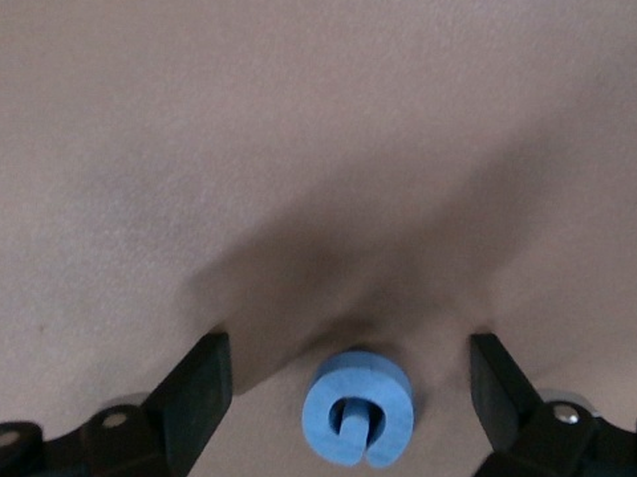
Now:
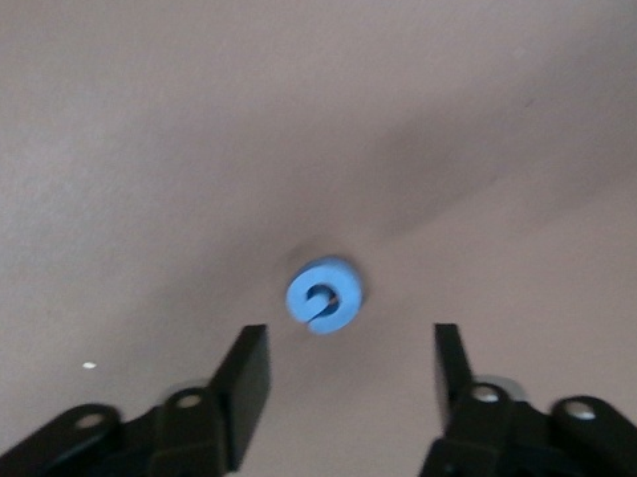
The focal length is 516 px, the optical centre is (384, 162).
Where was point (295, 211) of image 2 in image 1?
[412, 126]
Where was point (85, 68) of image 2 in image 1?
out of view
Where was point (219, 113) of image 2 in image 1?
out of view
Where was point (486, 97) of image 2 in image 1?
out of view
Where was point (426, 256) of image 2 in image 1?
[635, 183]
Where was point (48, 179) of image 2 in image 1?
[28, 112]
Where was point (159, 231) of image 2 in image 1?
[200, 180]
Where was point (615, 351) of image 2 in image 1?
out of view
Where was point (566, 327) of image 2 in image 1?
out of view
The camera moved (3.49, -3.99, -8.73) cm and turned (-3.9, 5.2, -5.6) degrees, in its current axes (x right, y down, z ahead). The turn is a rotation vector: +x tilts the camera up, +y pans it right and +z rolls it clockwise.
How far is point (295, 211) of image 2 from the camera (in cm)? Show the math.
Match in image 1: (412, 126)
Lens distortion: small
With the camera's turn undone = (412, 126) rotated by (3.9, -5.2, 5.6) degrees = (370, 91)
Disparity in y = 91 − 211 = -120 px
Pixels from centre = 91 − 162 = -71 px
Depth = (focal length × move down − pixels from centre × move ahead) / disparity = (516 × (-3.99) − (-71) × (-8.73)) / (-120) = (-2058.84 − 619.83) / (-120) = -2678.67 / (-120) = 22.3 cm
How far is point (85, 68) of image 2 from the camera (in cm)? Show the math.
Match in image 1: out of view, so can't triangulate
Estimated depth ≈ 20.5 cm
